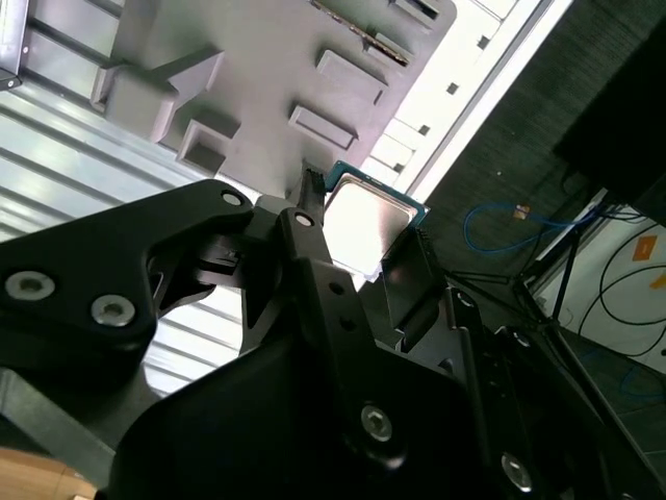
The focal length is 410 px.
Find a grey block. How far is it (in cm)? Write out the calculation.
Pixel: (304, 120)
Endpoints: (292, 113), (351, 146)
Size in the image = sqrt((351 - 292)^2 + (146 - 113)^2) = 68 px
Actual size: about 5.5 cm
Distance = focal length * actual size / size in the image = 410 * 5.5 / 68 = 33.2 cm
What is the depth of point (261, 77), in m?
0.326
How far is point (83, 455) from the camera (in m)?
0.060
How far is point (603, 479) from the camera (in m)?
0.084
